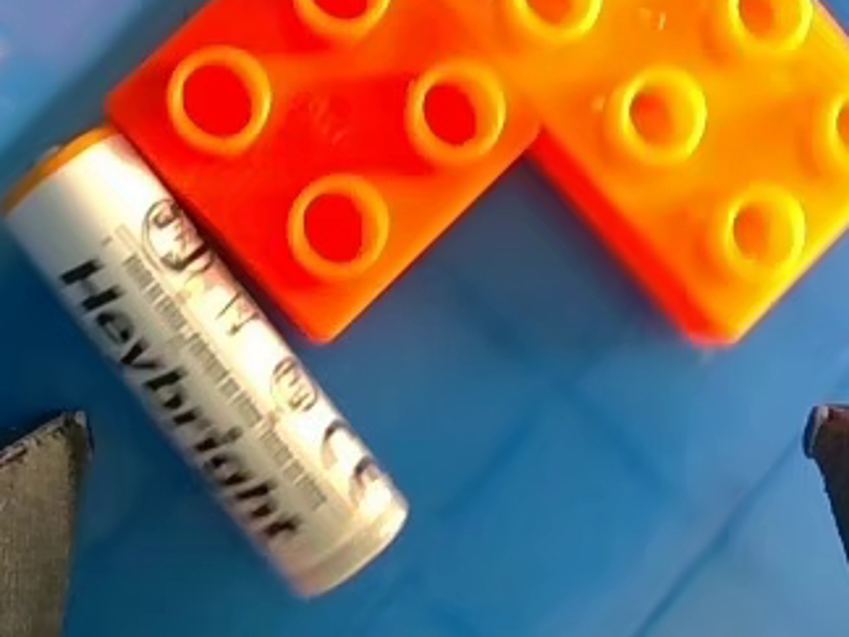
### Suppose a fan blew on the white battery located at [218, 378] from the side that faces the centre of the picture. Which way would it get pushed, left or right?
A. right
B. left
B

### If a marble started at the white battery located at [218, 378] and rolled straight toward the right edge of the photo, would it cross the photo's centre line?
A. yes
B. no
A

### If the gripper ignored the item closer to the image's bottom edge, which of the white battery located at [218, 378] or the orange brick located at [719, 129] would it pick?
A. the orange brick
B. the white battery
A

